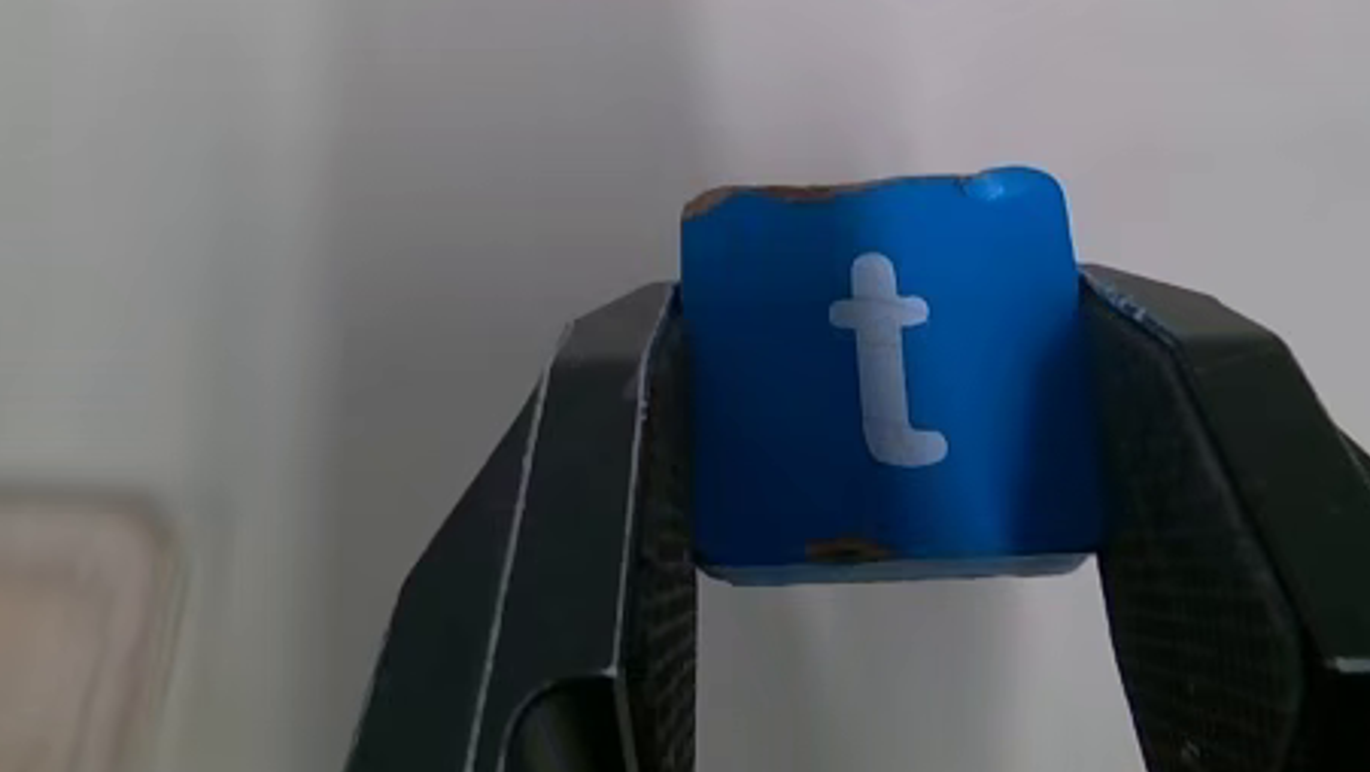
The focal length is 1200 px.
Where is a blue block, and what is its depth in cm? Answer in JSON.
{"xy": [891, 375], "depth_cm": 9.4}
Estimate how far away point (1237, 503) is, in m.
0.065
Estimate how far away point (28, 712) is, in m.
0.136
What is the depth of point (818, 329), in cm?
9.6
